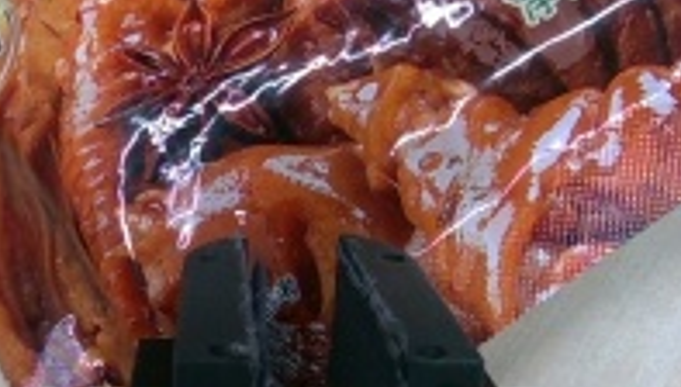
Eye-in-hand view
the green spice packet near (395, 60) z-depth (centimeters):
11
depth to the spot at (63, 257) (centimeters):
12
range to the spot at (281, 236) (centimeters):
10
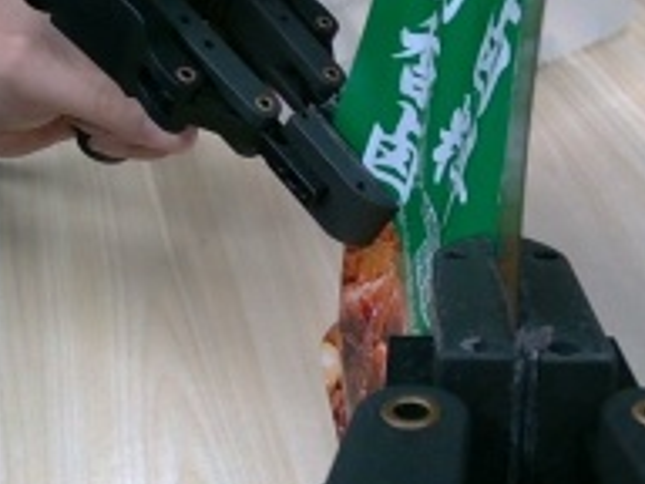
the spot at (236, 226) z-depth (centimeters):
35
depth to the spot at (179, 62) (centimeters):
21
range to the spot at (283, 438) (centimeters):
27
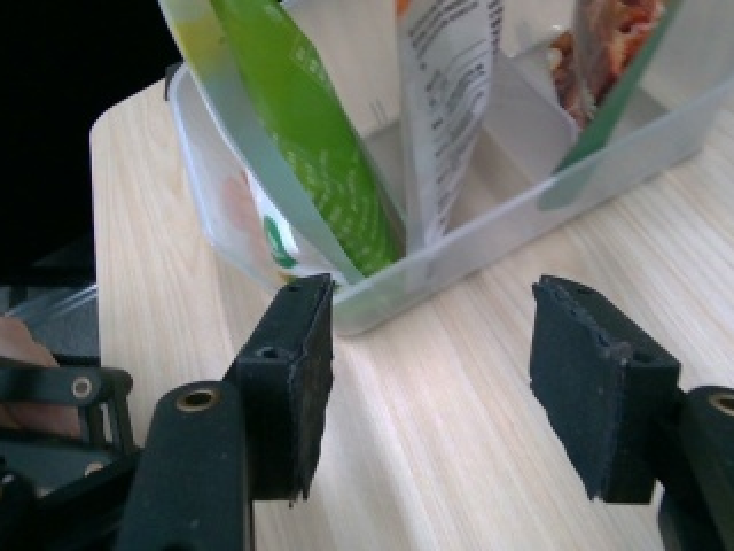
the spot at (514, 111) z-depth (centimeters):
29
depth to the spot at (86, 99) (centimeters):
88
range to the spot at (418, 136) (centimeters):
18
